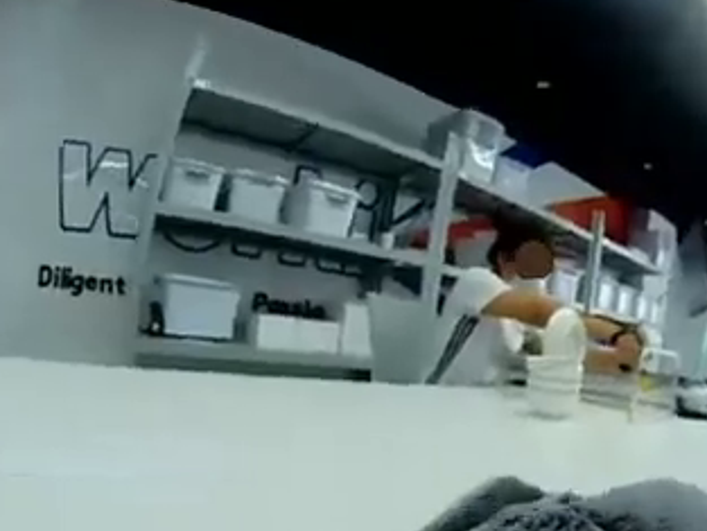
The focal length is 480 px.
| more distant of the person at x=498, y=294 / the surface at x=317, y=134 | The surface at x=317, y=134. |
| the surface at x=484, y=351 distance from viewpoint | 1.52 m. |
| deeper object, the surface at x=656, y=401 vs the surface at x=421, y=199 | The surface at x=421, y=199. |
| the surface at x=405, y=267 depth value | 3.08 m. |
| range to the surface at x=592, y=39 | 2.48 m. |
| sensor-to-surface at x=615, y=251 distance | 3.58 m. |
